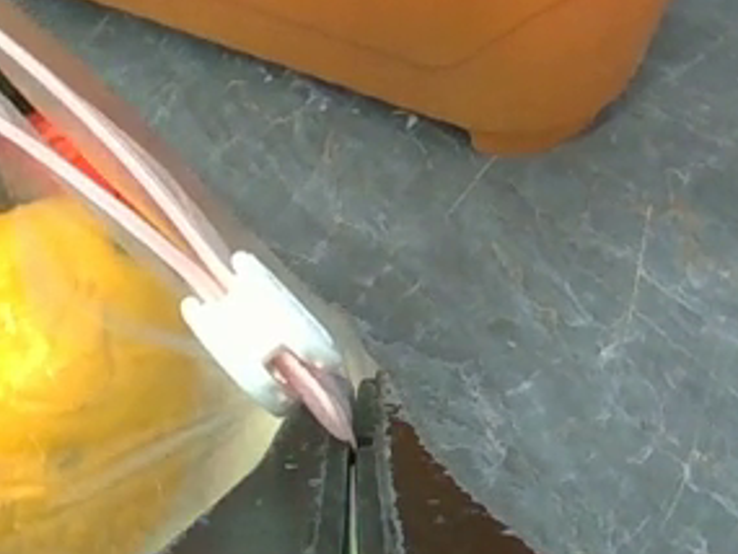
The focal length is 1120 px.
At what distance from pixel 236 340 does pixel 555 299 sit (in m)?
0.377

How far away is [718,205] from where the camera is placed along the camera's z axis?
51.1 cm

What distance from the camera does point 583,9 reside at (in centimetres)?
41.5

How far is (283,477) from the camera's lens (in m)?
0.104

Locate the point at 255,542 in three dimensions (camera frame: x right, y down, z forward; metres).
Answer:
(-0.009, 0.021, 0.089)

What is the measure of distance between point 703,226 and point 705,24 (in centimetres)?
12.3

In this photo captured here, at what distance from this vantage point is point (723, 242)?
19.69 inches

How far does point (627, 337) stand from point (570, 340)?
0.024 meters

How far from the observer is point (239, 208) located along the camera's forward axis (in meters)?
0.498

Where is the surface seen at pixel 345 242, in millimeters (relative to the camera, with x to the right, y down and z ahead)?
(-10, -15, 493)

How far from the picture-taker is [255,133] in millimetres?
521

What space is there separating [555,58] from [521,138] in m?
0.064

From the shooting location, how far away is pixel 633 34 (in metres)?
0.452

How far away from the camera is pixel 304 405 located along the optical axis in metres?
0.122

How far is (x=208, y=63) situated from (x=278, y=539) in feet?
1.554

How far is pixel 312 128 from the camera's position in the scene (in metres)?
0.524

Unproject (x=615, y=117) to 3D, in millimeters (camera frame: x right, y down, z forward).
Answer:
(117, -76, 533)
